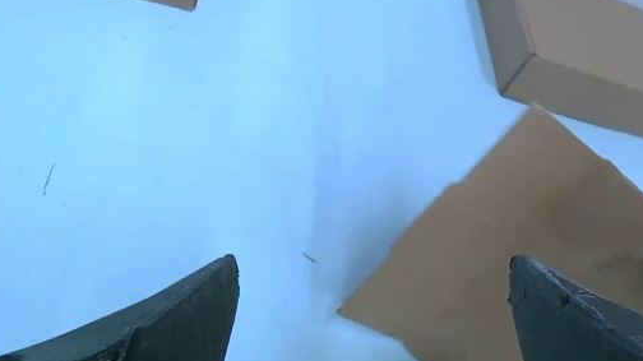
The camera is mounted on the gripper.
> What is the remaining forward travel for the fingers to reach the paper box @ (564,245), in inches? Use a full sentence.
The axial distance from the jaws to the paper box @ (564,245) is 3.5 in.
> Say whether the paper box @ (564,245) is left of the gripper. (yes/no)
No
